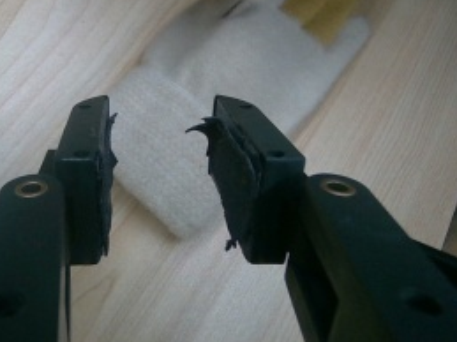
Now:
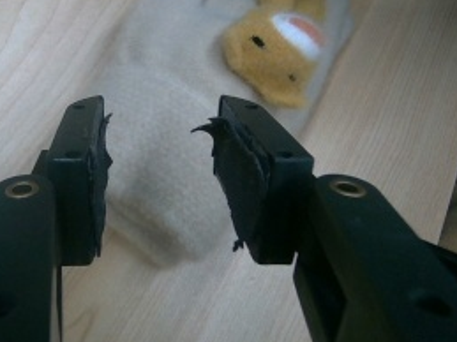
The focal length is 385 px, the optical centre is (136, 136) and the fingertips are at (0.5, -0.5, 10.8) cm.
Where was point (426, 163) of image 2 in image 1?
[435, 163]
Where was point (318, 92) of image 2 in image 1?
[328, 92]
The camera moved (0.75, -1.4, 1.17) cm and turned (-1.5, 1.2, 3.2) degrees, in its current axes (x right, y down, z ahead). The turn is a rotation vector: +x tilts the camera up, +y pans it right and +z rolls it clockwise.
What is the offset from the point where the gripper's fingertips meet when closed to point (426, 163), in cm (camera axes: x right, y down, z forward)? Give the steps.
In image 1: (435, 163)
Lens distortion: small
Without the rotation = (435, 163) rotated by (1.5, -1.2, -3.2) degrees = (423, 136)
Shift in y = 136 - 163 = -27 px
Pixels from centre = 136 - 136 = 0 px
Depth = (focal length × move down - pixels from centre × move ahead) / shift = (385 × (-1.4) - 0 × 1.17) / (-27) = (-539 - 0) / (-27) = -539 / (-27) = 20.0 cm
Right of the camera ≈ 15.3 cm
Down from the camera ≈ 1.4 cm
Offset = (right, down, depth) - fingertips = (15.3, 1.4, 20.0) - (0.5, -0.5, 10.8) = (14.8, 1.9, 9.2) cm
Between the fingers? no
